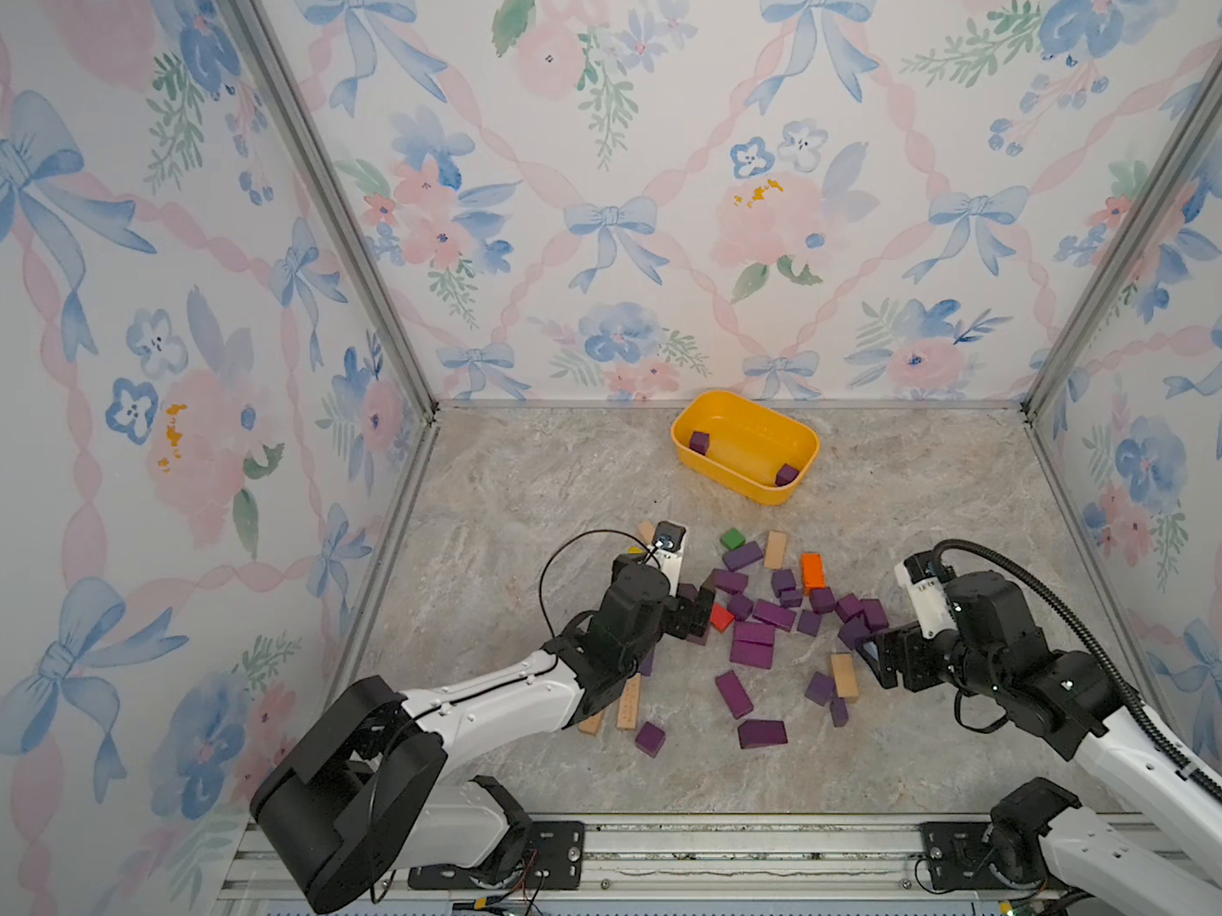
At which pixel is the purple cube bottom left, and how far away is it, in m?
(650, 737), 0.825 m
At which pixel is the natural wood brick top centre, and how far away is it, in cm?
(775, 550), 102.4 cm
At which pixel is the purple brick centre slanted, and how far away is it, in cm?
(767, 613), 95.6 cm
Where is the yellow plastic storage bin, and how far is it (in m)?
(750, 440), 1.166 m
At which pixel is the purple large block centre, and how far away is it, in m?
(750, 644), 0.921 m
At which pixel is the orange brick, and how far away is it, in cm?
(813, 567), 99.5 cm
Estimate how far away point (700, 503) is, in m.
1.09
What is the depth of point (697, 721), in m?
0.86
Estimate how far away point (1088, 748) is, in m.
0.53
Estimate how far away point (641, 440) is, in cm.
118.0
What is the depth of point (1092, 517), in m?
1.11
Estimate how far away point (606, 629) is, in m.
0.66
